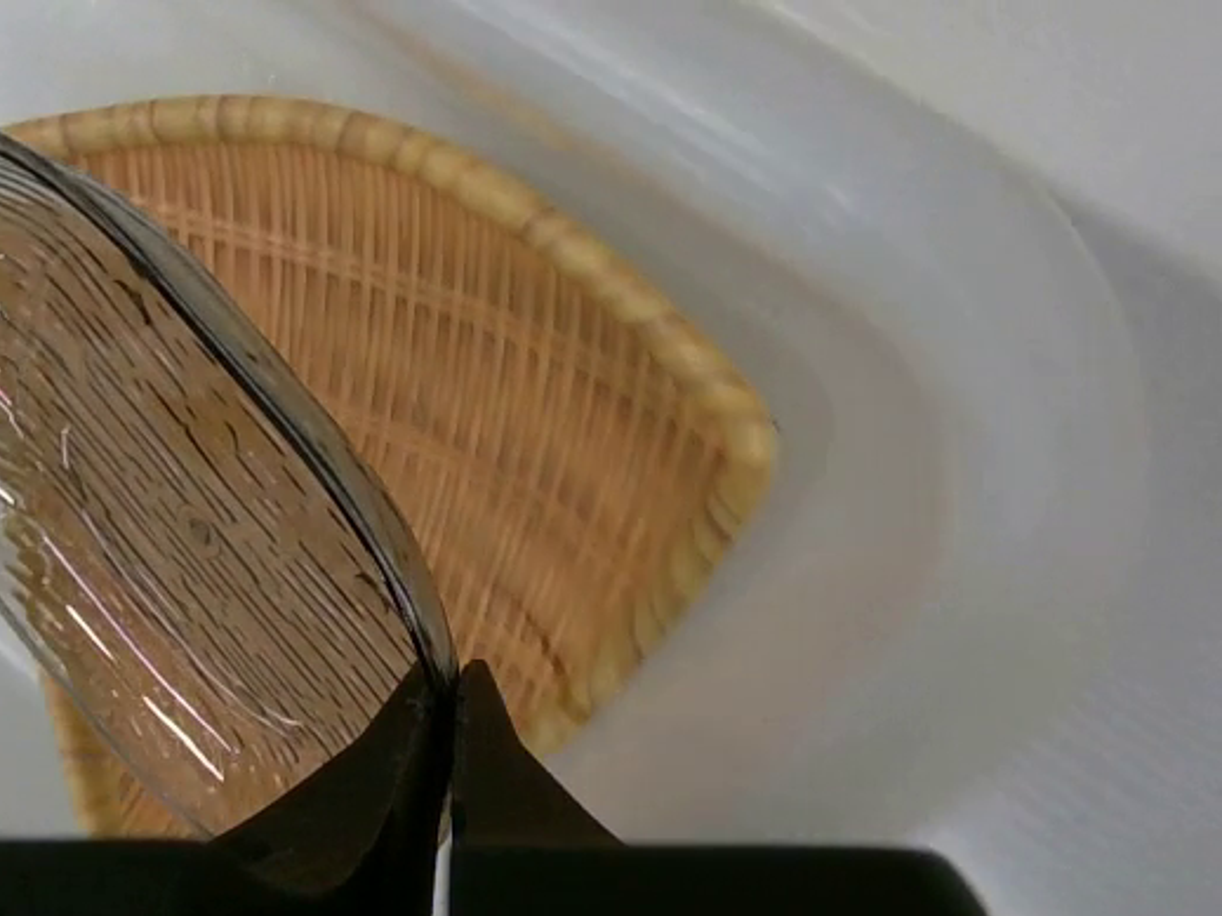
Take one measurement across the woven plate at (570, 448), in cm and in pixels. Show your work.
Real size: about 15.7 cm
Opposite edges: (243, 98), (679, 613)
Apparent size = sqrt((679 - 243)^2 + (613 - 98)^2) = 675 px
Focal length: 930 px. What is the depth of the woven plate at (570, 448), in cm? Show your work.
Depth = focal length * real size / apparent size = 930 * 15.7 / 675 = 21.6 cm
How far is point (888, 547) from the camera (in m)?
0.21
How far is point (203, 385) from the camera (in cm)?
15.0
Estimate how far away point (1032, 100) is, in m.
0.18
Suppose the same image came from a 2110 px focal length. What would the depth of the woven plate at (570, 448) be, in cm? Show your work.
Depth = focal length * real size / apparent size = 2110 * 15.7 / 675 = 49.1 cm
